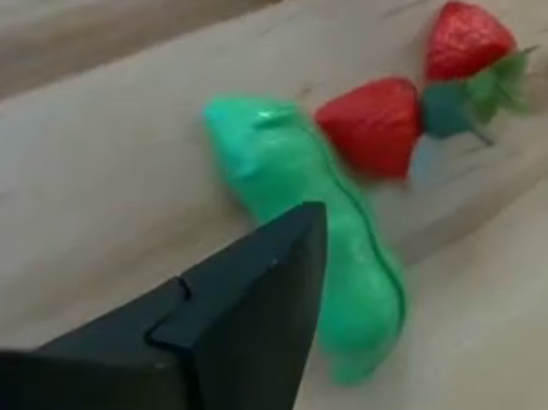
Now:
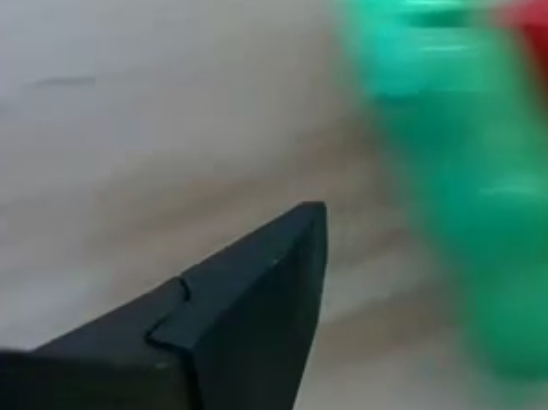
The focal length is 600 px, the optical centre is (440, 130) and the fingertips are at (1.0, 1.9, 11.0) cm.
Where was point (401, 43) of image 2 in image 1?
[251, 139]
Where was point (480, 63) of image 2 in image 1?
[302, 148]
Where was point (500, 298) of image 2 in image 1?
[340, 298]
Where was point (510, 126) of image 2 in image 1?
[324, 187]
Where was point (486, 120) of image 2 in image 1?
[308, 185]
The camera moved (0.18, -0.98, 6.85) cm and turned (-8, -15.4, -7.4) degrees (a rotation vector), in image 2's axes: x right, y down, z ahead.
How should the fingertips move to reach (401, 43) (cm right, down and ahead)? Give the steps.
In image 1: (251, 139)
Lens distortion: small
With the camera's turn undone = (251, 139) rotated by (8, 15.4, 7.4) degrees = (423, 43)
Parallax in x = 423 - 401 = 22 px
Pixels from centre = 423 - 440 = -17 px
Depth = (focal length · move right - pixels from centre · move ahead) / parallax = (600 · 0.18 - (-17) · 6.85) / 22 = (108 - (-116.45)) / 22 = 224.45 / 22 = 10.2 cm
Right of the camera = (x - centre x) · depth / focal length = (401 - 440) · 10.2 / 600 = -0.7 cm
Down from the camera = (y - centre y) · depth / focal length = (43 - 130) · 10.2 / 600 = -1.5 cm
Offset = (right, down, depth) - fingertips = (-0.7, -1.5, 10.2) - (1.0, 1.9, 11.0) = (-1.7, -3.4, -0.8) cm
Between the fingers? no
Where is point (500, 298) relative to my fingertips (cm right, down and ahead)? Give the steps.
In image 1: (340, 298)
Lens distortion: small
With the camera's turn undone = (340, 298) rotated by (8, 15.4, 7.4) degrees = (488, 205)
Parallax in y = 205 - 298 = -93 px
Pixels from centre = 205 - 130 = 75 px
Depth = (focal length · move down - pixels from centre · move ahead) / parallax = (600 · (-0.98) - 75 · 6.85) / (-93) = (-588 - 513.75) / (-93) = -1101.75 / (-93) = 11.8 cm
Right of the camera = (x - centre x) · depth / focal length = (500 - 440) · 11.8 / 600 = 1.2 cm
Down from the camera = (y - centre y) · depth / focal length = (298 - 130) · 11.8 / 600 = 3.3 cm
Offset = (right, down, depth) - fingertips = (1.2, 3.3, 11.8) - (1.0, 1.9, 11.0) = (0.2, 1.4, 0.8) cm
Between the fingers? maybe
